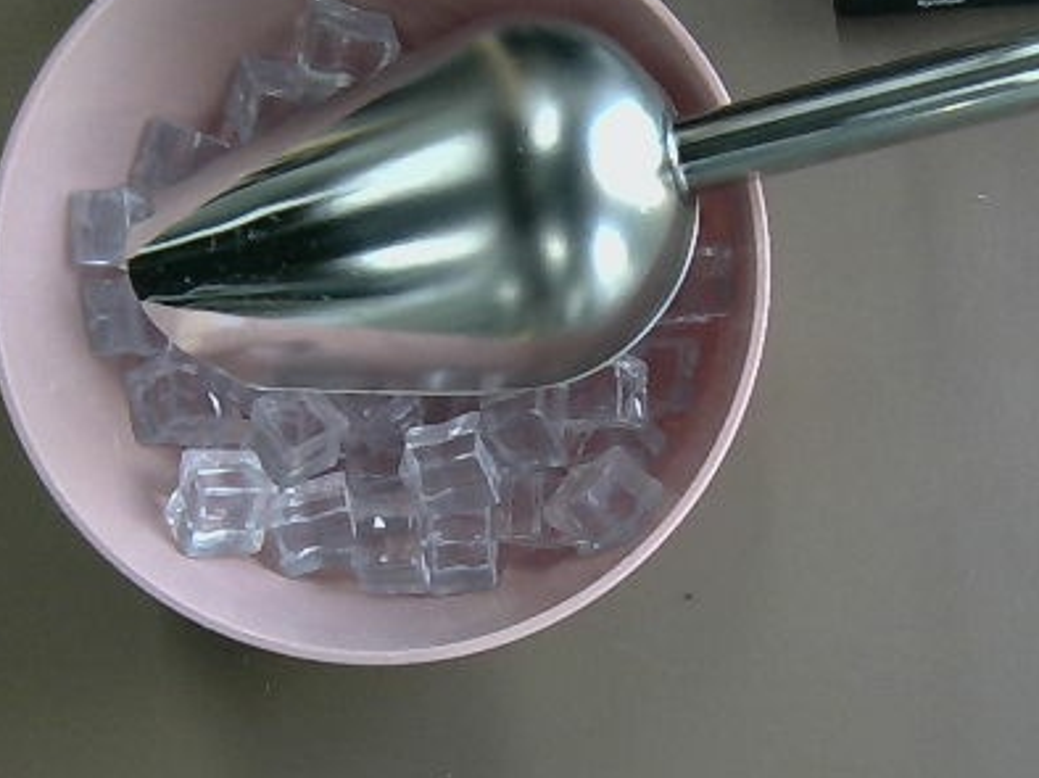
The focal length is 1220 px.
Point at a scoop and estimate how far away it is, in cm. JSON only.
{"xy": [465, 225], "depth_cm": 29.8}
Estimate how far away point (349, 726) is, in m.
0.405
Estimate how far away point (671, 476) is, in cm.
33.3
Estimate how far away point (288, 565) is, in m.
0.351
